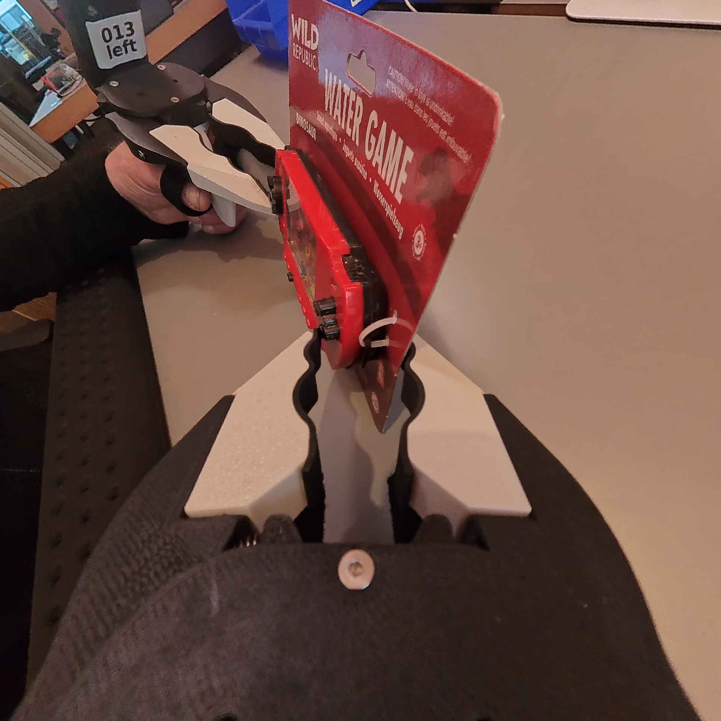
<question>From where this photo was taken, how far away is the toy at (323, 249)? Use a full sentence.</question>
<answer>The depth at the toy at (323, 249) is 12.8 cm.</answer>
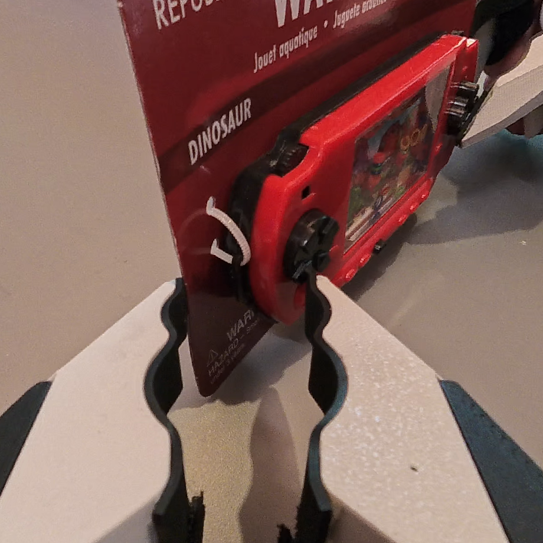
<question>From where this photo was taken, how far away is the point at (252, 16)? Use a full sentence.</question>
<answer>The depth at the point at (252, 16) is 11.8 cm.</answer>
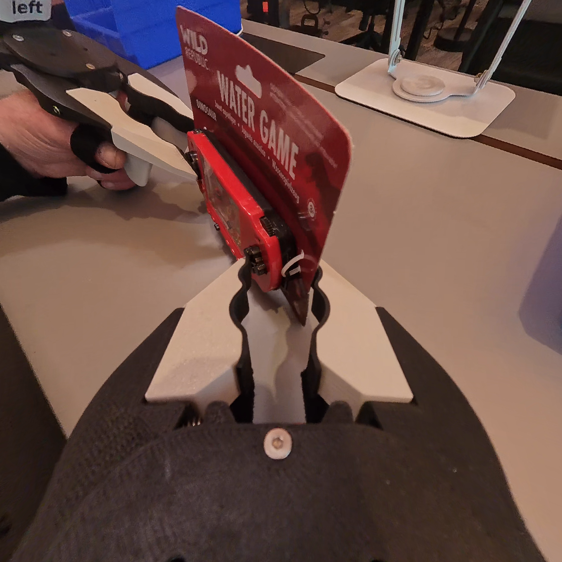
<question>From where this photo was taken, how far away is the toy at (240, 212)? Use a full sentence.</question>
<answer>The depth at the toy at (240, 212) is 15.0 cm.</answer>
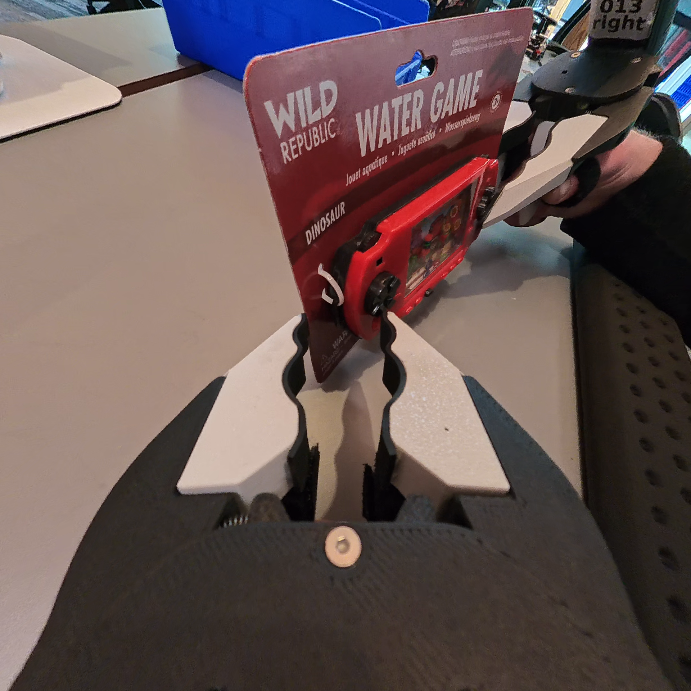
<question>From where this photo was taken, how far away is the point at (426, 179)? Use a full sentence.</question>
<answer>The depth at the point at (426, 179) is 15.8 cm.</answer>
